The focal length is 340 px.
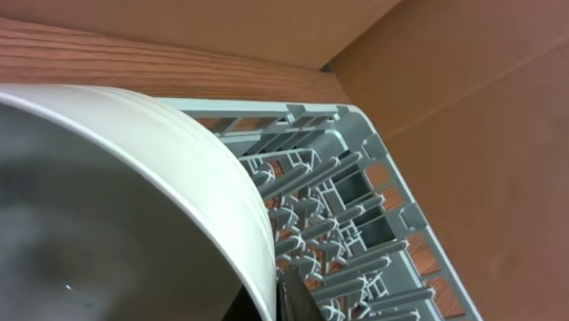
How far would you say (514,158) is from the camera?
1.782 feet

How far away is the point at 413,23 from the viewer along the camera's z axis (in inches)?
23.34

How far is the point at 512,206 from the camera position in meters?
0.554

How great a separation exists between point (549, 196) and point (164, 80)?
57.0cm

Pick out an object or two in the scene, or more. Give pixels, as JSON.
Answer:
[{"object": "white dish", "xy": [97, 214]}]

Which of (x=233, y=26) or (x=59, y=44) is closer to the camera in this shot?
(x=59, y=44)

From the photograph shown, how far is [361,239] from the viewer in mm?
374

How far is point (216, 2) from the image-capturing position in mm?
366

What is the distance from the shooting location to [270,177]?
330 mm

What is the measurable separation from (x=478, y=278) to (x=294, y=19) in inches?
20.66

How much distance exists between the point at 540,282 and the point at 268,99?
1.680ft

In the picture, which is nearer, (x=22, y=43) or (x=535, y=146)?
(x=22, y=43)

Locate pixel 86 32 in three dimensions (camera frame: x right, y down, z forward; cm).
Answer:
(-19.1, -12.4, 32.1)

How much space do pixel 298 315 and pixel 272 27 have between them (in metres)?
0.444

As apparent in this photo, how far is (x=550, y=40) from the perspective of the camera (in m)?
0.497

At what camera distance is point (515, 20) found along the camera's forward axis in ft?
1.690

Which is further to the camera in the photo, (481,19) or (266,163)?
(481,19)

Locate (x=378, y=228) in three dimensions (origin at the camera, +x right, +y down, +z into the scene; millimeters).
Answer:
(101, 73, 370)
